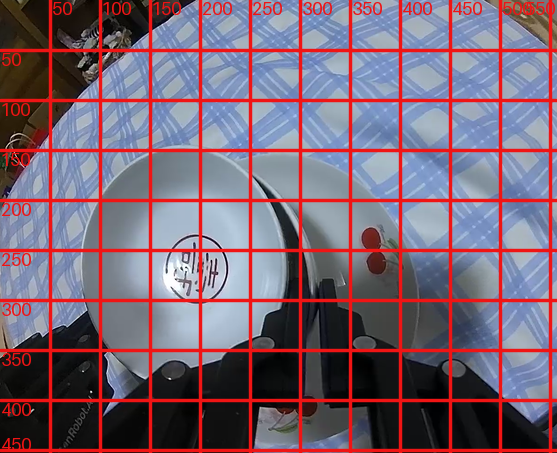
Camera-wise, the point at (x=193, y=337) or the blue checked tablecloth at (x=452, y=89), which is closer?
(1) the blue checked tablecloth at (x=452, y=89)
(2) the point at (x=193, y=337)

(2)

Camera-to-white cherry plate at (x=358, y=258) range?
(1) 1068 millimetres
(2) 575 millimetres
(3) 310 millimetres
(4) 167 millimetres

(4)

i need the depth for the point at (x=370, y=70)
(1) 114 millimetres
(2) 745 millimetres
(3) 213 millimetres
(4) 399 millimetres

(3)

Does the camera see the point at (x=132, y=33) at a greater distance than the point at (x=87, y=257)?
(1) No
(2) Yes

(2)

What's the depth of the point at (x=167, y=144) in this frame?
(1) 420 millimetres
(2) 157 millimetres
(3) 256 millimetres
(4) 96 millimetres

(3)

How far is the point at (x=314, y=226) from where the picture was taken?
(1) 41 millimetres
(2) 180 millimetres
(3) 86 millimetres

(2)

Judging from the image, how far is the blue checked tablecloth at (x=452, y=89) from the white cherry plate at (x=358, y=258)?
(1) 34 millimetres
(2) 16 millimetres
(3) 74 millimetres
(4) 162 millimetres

(4)

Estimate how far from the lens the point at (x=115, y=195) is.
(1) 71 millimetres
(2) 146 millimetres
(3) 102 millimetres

(2)

